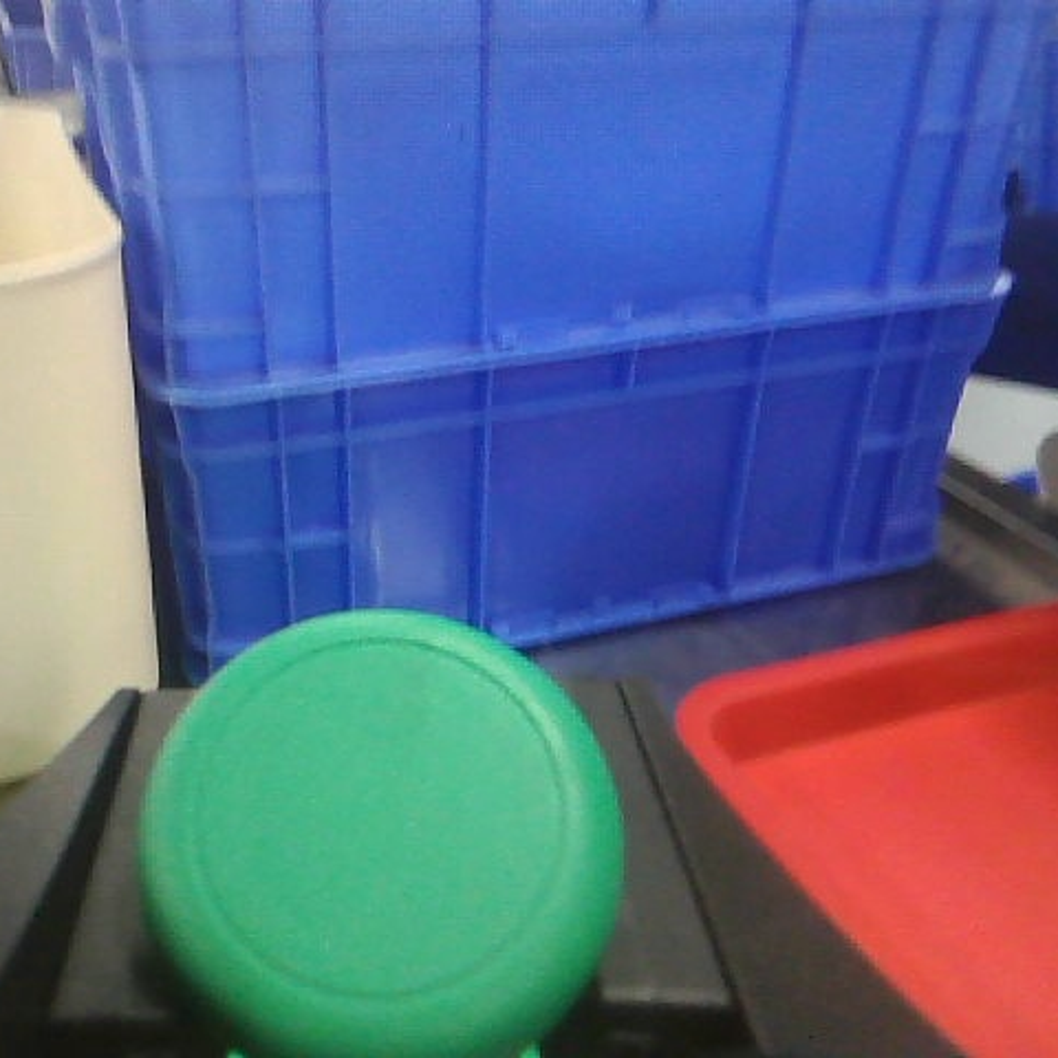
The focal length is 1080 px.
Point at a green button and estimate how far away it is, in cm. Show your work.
Location: (382, 838)
Opposite edges: (142, 834), (620, 834)
Apparent size = 620 − 142 = 478 px
Physical size ≈ 3.4 cm
Depth = focal length × physical size / apparent size = 1080 × 3.4 / 478 = 7.7 cm
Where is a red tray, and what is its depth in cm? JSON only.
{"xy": [920, 772], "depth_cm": 46.1}
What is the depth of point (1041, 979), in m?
0.373
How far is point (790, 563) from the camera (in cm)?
57.3
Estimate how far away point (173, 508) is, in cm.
47.4
